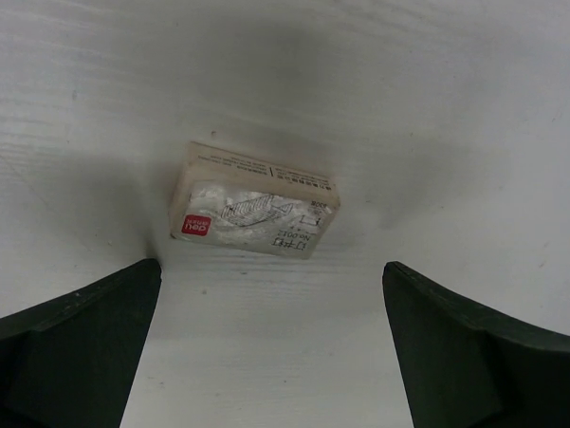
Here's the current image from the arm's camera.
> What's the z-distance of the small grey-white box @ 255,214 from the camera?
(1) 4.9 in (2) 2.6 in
(1)
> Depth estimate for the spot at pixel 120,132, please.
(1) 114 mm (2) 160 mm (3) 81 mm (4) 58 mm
(1)
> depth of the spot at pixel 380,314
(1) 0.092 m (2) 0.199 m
(2)
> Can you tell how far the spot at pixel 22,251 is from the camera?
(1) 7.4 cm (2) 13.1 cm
(2)
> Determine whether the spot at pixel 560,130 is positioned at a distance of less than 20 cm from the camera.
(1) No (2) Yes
(2)
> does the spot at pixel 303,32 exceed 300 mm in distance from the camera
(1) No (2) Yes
(1)
